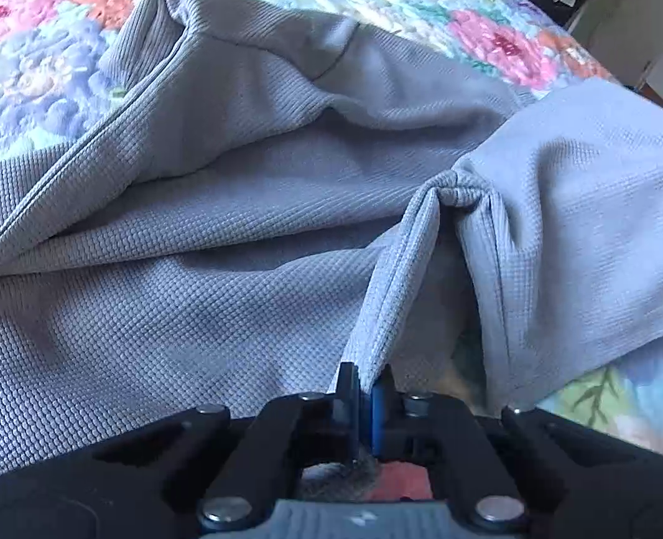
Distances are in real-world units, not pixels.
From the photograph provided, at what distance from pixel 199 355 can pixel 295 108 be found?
146 millimetres

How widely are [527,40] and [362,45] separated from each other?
32.0 centimetres

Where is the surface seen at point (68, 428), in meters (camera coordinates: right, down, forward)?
(-0.100, 0.059, 0.147)

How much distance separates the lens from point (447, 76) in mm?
379

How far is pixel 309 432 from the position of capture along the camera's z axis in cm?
9.6

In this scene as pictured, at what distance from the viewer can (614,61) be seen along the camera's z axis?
2.41 meters

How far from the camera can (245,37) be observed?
9.52 inches

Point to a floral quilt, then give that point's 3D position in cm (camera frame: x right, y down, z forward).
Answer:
[13,62], at (-23.6, -14.9, 25.6)

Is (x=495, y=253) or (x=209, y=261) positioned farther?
(x=209, y=261)

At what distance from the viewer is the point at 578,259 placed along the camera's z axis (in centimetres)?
19.3

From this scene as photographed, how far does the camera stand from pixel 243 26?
24.3 cm

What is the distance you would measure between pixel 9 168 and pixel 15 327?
8.0 centimetres

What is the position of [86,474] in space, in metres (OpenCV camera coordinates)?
(-0.041, 0.034, 0.064)

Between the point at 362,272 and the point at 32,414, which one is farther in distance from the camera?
the point at 362,272

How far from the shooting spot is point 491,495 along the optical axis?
0.06 metres

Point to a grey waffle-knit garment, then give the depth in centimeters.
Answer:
(206, 229), 20.7 centimeters

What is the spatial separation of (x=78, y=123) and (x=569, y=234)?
27.9 centimetres

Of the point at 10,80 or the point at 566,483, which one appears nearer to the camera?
the point at 566,483

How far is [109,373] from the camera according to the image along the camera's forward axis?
0.561 feet
